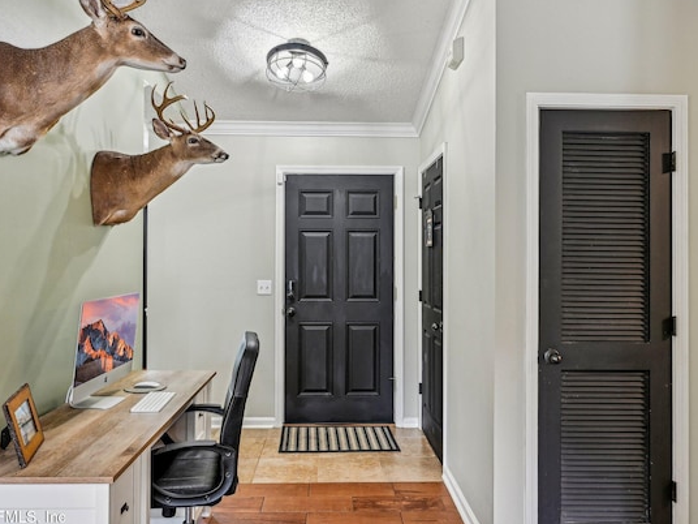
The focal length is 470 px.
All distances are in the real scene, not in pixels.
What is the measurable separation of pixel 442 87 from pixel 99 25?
2.05 metres

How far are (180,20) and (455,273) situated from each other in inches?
80.3

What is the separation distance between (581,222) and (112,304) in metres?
2.09

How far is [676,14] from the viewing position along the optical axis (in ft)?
6.73

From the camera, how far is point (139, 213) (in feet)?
8.94

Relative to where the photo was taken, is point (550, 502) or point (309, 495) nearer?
point (550, 502)

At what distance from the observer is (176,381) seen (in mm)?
2384

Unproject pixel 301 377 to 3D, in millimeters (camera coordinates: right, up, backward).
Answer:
(-398, -961, -3876)

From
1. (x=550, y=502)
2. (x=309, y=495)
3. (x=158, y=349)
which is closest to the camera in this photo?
(x=550, y=502)

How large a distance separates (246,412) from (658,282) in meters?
3.06

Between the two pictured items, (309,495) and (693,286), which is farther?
(309,495)

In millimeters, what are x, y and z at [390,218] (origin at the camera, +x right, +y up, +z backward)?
(342, 365, -3921)

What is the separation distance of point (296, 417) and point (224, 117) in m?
2.53

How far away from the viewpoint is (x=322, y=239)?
388cm

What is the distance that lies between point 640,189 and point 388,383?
248cm

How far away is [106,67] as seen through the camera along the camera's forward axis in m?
1.58

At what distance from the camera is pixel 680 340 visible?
2.02m

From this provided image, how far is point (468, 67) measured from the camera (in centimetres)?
236

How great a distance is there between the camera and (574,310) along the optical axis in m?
2.02

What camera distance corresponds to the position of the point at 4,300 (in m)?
1.60

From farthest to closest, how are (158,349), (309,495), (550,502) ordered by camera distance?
1. (158,349)
2. (309,495)
3. (550,502)

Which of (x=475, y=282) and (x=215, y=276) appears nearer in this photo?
(x=475, y=282)

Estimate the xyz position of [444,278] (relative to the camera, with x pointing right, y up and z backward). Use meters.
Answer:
(0.59, -0.10, -2.89)
